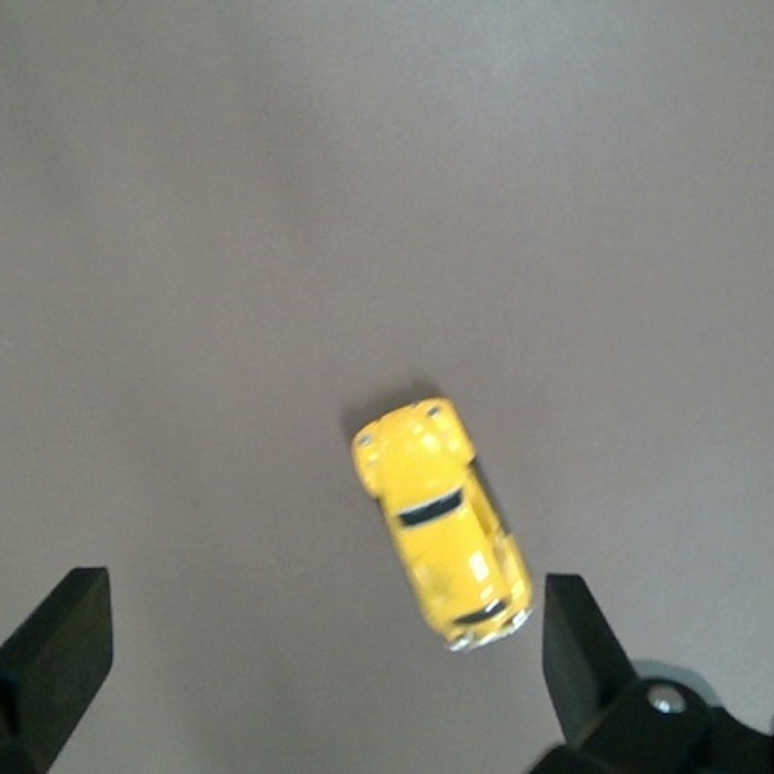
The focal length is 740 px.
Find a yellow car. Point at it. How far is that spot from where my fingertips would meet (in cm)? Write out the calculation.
Where the fingertips would meet: pixel (333, 588), depth ≈ 16.4 cm
Yellow car: pixel (412, 454), depth ≈ 29.3 cm
Forward = object depth - fingertip depth = 29.3 - 16.4 = 12.9 cm
Right of the fingertips ≈ 2.3 cm
Down from the fingertips ≈ -0.6 cm
Total distance = sqrt(forward^2 + right^2 + down^2) = sqrt(12.9^2 + 2.3^2 + (-0.6)^2) = 13.1 cm
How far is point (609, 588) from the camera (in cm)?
32.6
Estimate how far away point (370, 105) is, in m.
0.308
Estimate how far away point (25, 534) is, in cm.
33.7
